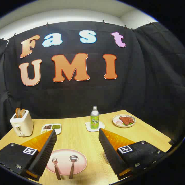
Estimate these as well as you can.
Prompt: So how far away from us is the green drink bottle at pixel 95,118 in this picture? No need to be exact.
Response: 21 in from the camera.

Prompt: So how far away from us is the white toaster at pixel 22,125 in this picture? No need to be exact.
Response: 14 in from the camera.

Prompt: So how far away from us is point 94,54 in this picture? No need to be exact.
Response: 32 in from the camera.

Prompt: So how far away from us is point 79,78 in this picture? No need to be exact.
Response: 31 in from the camera.

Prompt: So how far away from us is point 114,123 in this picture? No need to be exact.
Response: 23 in from the camera.

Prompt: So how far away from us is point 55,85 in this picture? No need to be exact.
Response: 30 in from the camera.

